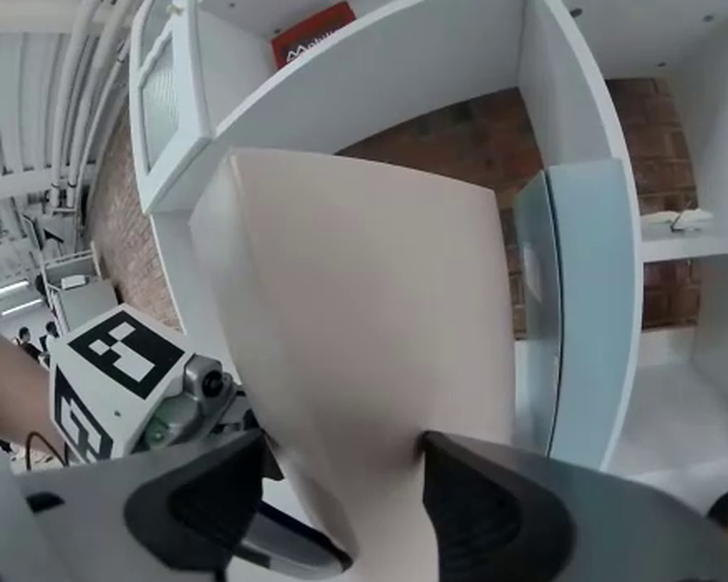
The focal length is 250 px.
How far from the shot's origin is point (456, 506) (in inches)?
2.30

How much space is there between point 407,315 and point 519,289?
46.8 cm

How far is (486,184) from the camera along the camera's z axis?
0.438 meters

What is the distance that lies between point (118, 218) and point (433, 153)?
223.9 cm

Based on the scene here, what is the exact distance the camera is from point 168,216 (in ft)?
1.541

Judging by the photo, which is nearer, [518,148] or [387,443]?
[387,443]

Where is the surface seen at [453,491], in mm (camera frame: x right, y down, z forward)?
(28, 60, 61)

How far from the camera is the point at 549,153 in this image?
0.283 m

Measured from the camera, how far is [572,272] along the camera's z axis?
154 mm

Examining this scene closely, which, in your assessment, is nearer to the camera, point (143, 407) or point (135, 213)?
point (143, 407)

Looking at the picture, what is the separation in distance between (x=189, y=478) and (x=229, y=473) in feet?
0.058

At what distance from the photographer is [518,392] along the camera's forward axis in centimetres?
39.1

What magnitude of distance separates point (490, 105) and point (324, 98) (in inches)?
12.46

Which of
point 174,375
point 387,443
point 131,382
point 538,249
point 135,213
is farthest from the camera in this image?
point 135,213

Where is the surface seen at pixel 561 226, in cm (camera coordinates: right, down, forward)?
(13.9, -4.7, 15.3)

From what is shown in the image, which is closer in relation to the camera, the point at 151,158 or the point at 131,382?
the point at 131,382

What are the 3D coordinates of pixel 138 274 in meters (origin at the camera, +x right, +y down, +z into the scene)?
(-1.580, -0.149, 1.388)

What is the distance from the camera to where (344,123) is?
1.237 ft

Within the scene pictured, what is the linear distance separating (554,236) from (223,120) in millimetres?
439

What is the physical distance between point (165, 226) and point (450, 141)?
0.625m

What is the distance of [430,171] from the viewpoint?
1.563ft

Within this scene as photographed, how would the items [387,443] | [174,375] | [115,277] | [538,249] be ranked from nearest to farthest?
[387,443] < [174,375] < [538,249] < [115,277]

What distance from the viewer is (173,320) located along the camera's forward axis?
48.14 inches
